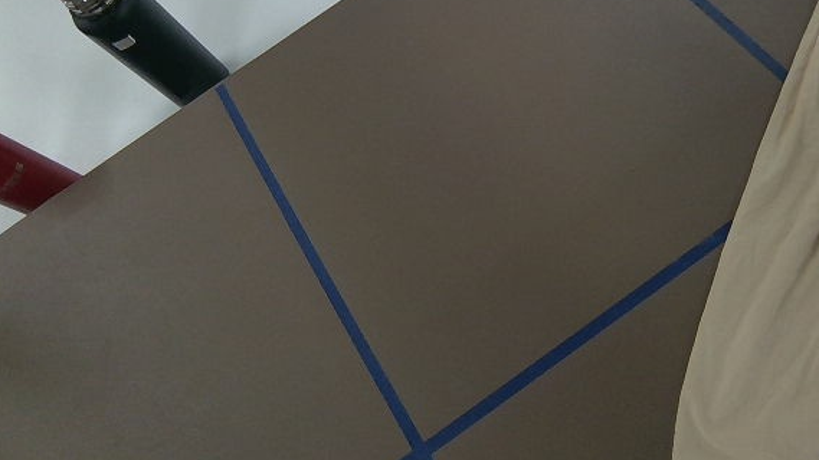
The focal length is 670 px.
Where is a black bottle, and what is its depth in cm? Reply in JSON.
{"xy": [112, 10], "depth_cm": 63.0}
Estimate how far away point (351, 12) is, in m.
0.67
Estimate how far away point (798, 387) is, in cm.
44.9
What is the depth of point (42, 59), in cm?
88.9
